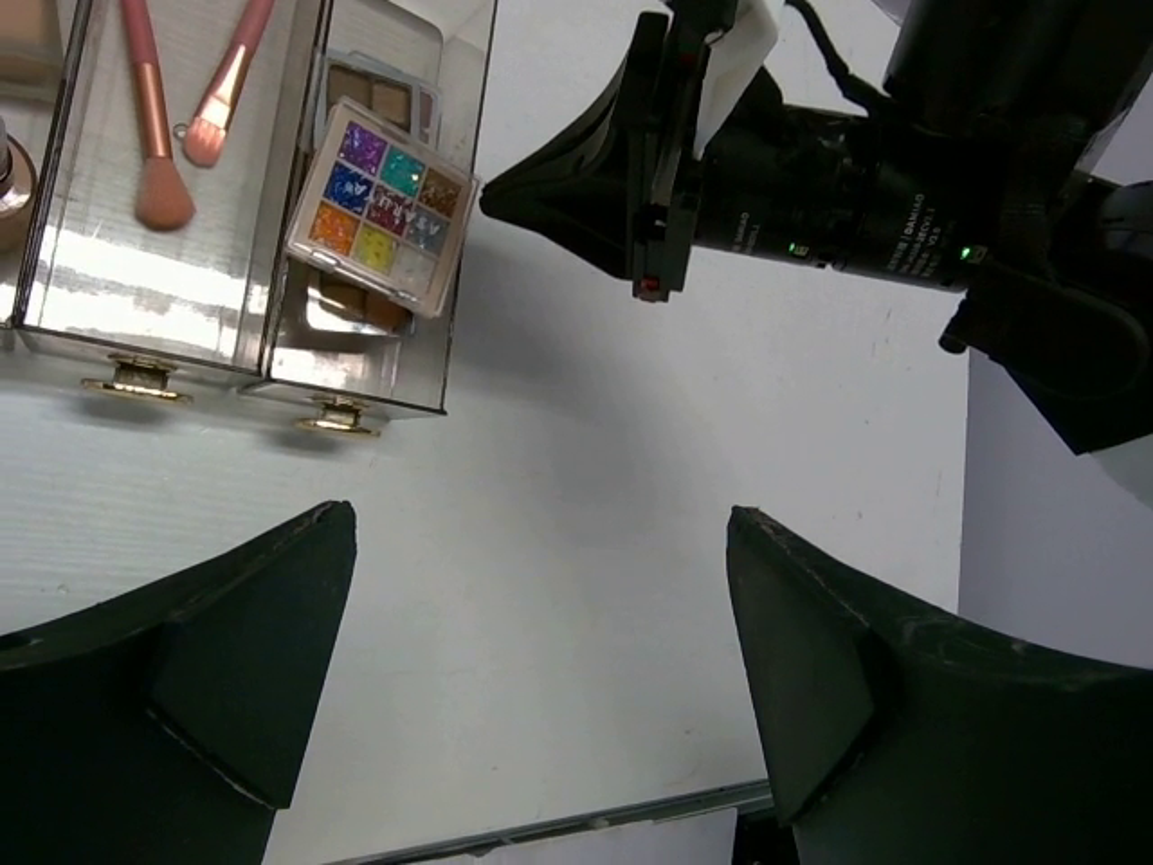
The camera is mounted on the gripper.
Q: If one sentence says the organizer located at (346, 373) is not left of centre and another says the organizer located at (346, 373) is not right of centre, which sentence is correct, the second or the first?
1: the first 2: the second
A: 2
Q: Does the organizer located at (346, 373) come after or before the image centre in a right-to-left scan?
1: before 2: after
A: 2
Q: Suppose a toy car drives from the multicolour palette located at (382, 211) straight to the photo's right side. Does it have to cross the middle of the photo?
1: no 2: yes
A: 2
